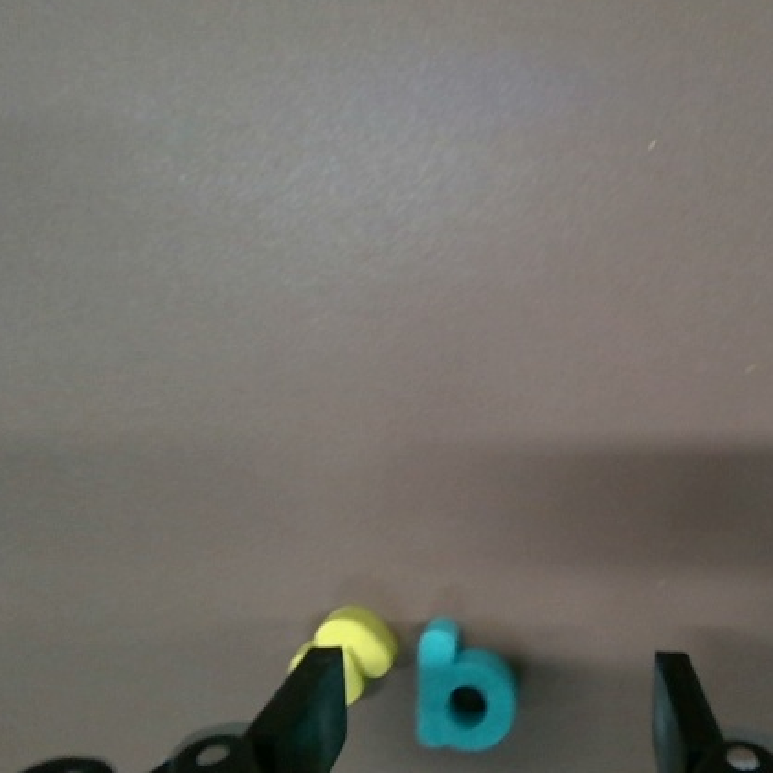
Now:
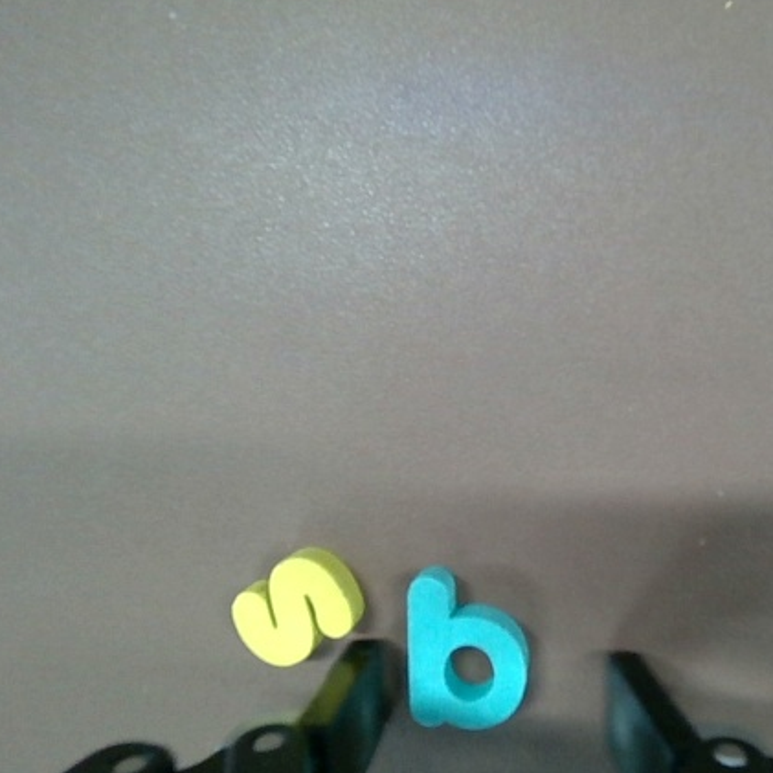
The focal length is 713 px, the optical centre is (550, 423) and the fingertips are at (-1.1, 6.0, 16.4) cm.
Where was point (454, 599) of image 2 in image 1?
[456, 647]
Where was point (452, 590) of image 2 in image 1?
[455, 640]
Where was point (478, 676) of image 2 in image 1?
[475, 708]
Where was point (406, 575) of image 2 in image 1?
[418, 627]
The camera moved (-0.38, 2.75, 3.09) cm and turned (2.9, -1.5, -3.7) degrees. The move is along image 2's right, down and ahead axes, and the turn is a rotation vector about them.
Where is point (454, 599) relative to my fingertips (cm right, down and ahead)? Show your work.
In image 1: (456, 647)
Lens distortion: small
Corrected for the turn = (456, 647) rotated by (-2.9, 1.5, 3.7) degrees = (458, 680)
Parallax in y = 680 - 599 = 81 px
Pixels from centre = 680 - 423 = 257 px
Depth = (focal length * move down - pixels from centre * move ahead) / parallax = (713 * 2.75 - 257 * 3.09) / 81 = (1960.75 - 794.13) / 81 = 1166.62 / 81 = 14.4 cm
Right of the camera = (x - centre x) * depth / focal length = (454 - 550) * 14.4 / 713 = -1.9 cm
Down from the camera = (y - centre y) * depth / focal length = (599 - 423) * 14.4 / 713 = 3.6 cm
Offset = (right, down, depth) - fingertips = (-1.9, 3.6, 14.4) - (-1.1, 6.0, 16.4) = (-0.8, -2.4, -2.0) cm
Between the fingers? no
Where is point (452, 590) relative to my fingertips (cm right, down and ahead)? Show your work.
In image 1: (455, 640)
Lens distortion: small
Corrected for the turn = (455, 640) rotated by (-2.9, 1.5, 3.7) degrees = (457, 673)
Parallax in y = 673 - 590 = 83 px
Pixels from centre = 673 - 423 = 250 px
Depth = (focal length * move down - pixels from centre * move ahead) / parallax = (713 * 2.75 - 250 * 3.09) / 83 = (1960.75 - 772.5) / 83 = 1188.25 / 83 = 14.3 cm
Right of the camera = (x - centre x) * depth / focal length = (452 - 550) * 14.3 / 713 = -2.0 cm
Down from the camera = (y - centre y) * depth / focal length = (590 - 423) * 14.3 / 713 = 3.3 cm
Offset = (right, down, depth) - fingertips = (-2.0, 3.3, 14.3) - (-1.1, 6.0, 16.4) = (-0.9, -2.7, -2.1) cm
Between the fingers? no
